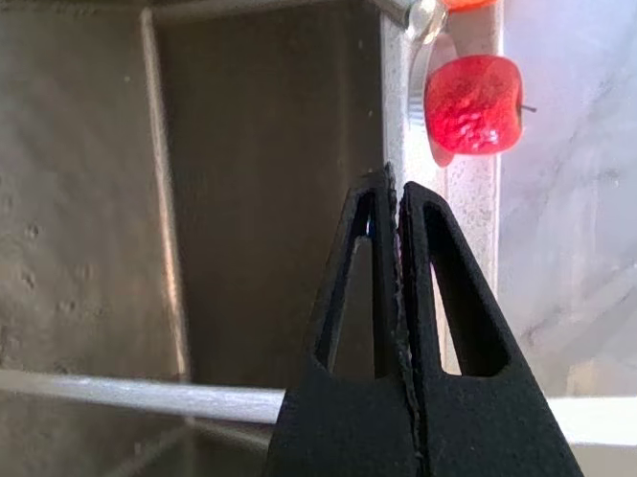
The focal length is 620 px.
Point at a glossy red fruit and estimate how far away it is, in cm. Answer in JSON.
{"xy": [471, 97], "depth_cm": 47.0}
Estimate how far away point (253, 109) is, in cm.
51.0
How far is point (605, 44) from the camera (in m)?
0.509
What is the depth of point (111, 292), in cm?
51.1
